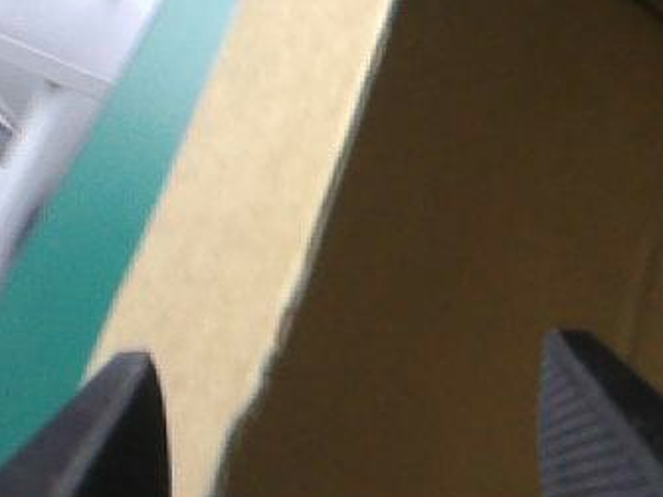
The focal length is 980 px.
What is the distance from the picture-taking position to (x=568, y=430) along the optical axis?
106 mm

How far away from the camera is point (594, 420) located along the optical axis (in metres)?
0.097

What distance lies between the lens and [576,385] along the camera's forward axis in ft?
0.340

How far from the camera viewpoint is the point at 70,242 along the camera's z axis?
0.596 m

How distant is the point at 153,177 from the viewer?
0.556 m

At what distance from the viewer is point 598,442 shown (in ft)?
0.316

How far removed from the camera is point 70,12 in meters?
2.368

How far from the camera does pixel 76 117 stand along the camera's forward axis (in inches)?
77.95

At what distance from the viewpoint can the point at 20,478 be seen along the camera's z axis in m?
0.091
